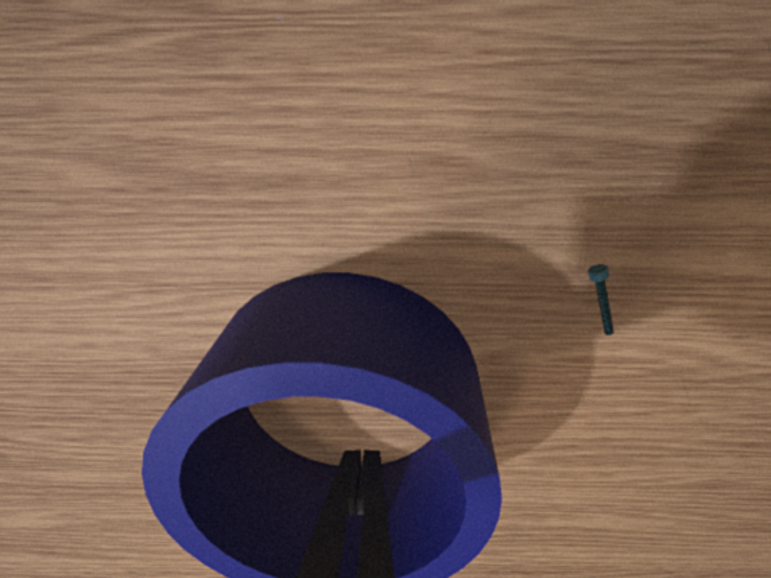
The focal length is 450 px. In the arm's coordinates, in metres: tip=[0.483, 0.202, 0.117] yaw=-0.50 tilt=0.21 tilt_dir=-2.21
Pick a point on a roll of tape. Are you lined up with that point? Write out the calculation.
Roll of tape: at (282, 491)
Where the gripper would land: (370, 392)
Error right in the picture ~ -0.031 m
Error up in the picture ~ -0.031 m
Picture right, in the arm's axes = (cos(yaw), sin(yaw)) = (cos(-0.50), sin(-0.50)) = (0.878, -0.479)
Picture up, in the arm's axes = (-sin(yaw), cos(yaw)) = (0.479, 0.878)
Move = error right * picture right + error up * picture up = -0.031 * (0.878, -0.479) + (-0.031) * (0.479, 0.878) = (-0.042, -0.012) m
New position = tip + move = (0.483, 0.202) + (-0.042, -0.012) = (0.441, 0.190) m
Distance to move = sqrt((-0.042)**2 + (-0.012)**2) = 0.044 m
Lined up (within 0.02 m)? 0.044 >= 0.02, so no
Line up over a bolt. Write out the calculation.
Bolt: at (597, 278)
Where the gripper would land: (370, 392)
Error right in the picture ~ 0.068 m
Error up in the picture ~ 0.049 m
Picture right, in the arm's axes = (cos(yaw), sin(yaw)) = (cos(-0.50), sin(-0.50)) = (0.878, -0.479)
Picture up, in the arm's axes = (-sin(yaw), cos(yaw)) = (0.479, 0.878)
Move = error right * picture right + error up * picture up = 0.068 * (0.878, -0.479) + 0.049 * (0.479, 0.878) = (0.083, 0.010) m
New position = tip + move = (0.483, 0.202) + (0.083, 0.010) = (0.566, 0.212) m
Distance to move = sqrt(0.083**2 + 0.010**2) = 0.084 m
Lined up already (within 0.02 m)? 0.084 >= 0.02, so no
